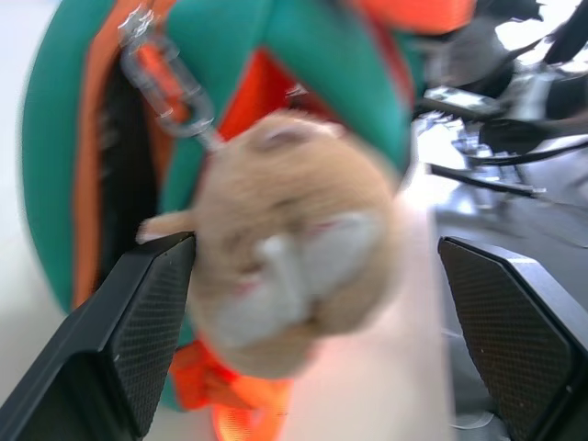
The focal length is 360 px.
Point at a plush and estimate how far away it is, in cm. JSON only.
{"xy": [290, 218], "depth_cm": 9.0}
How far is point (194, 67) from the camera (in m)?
0.103
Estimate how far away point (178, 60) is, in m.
0.105
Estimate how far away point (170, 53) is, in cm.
10.4
